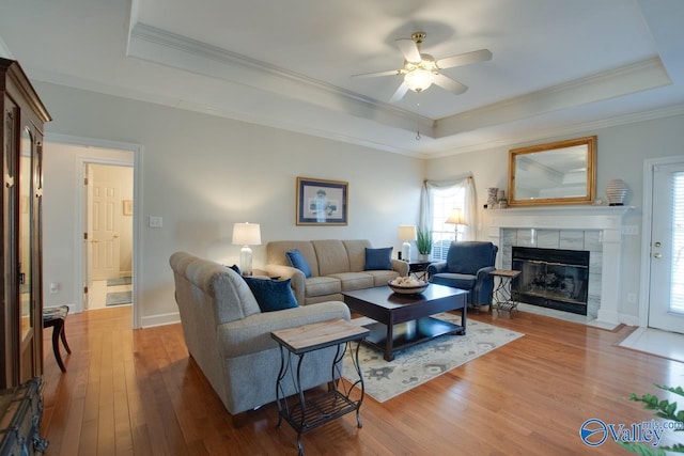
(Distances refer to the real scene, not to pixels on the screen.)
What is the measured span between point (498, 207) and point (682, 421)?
491 cm

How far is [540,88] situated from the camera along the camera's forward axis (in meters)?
3.96

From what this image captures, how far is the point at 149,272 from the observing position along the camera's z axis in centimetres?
382

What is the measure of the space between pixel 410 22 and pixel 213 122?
266 cm

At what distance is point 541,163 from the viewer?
16.2 feet

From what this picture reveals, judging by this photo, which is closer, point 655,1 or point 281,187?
point 655,1

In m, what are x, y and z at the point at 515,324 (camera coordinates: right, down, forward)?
(2.17, 1.20, 4.19)

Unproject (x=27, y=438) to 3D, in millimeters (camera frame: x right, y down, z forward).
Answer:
(-1341, 897, 1429)

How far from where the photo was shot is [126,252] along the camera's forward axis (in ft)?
22.7

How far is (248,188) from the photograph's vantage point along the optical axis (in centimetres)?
453

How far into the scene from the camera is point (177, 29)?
9.45ft

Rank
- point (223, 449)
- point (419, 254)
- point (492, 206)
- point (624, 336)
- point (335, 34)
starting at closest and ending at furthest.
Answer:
point (223, 449) < point (335, 34) < point (624, 336) < point (492, 206) < point (419, 254)

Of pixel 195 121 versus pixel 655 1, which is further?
pixel 195 121

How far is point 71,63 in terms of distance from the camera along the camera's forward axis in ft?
10.1

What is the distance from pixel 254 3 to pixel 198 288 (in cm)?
214

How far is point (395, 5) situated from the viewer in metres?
2.52

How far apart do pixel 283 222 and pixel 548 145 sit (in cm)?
399

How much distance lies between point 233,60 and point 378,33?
1.46m

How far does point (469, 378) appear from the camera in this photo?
2721mm

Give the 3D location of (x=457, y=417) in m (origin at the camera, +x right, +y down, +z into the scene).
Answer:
(0.76, 1.24, 2.19)

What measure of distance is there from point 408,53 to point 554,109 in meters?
2.39

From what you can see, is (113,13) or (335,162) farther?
(335,162)

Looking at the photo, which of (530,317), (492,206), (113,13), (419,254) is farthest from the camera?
(419,254)
